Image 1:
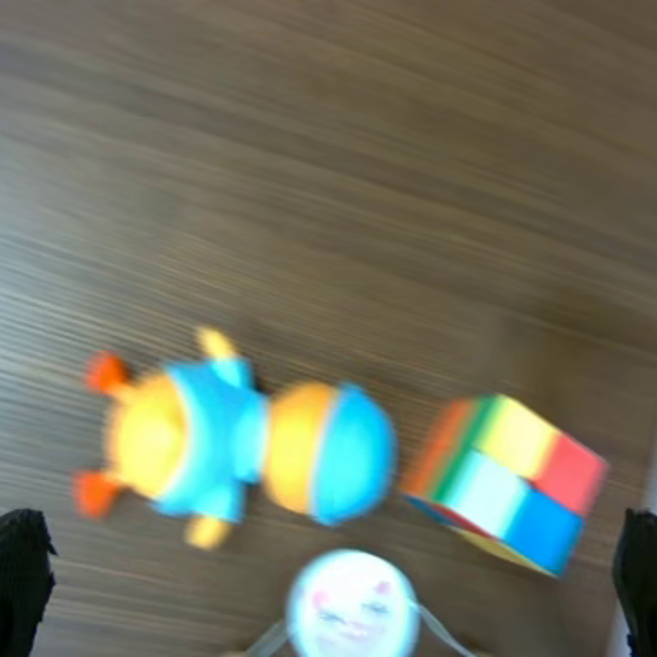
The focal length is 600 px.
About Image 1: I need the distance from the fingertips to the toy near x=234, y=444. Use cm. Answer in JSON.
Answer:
{"answer_cm": 12.5}
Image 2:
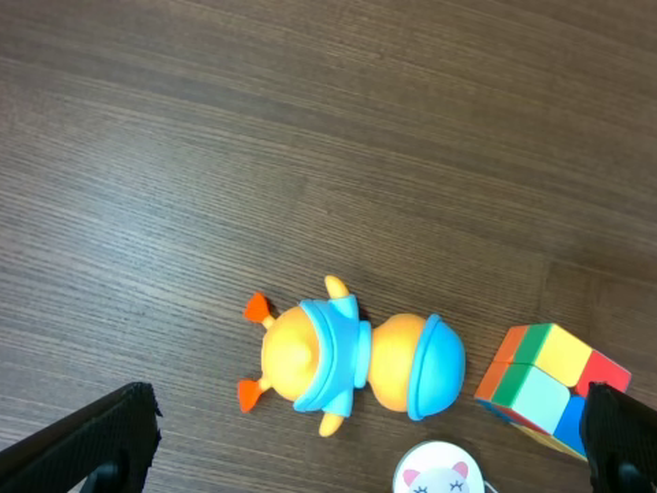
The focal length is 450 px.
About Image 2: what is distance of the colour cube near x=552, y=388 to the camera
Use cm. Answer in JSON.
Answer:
{"answer_cm": 21.8}
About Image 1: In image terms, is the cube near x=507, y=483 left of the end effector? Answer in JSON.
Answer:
{"answer": false}
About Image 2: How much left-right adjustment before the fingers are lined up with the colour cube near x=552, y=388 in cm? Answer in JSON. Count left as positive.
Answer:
{"left_cm": -9.0}
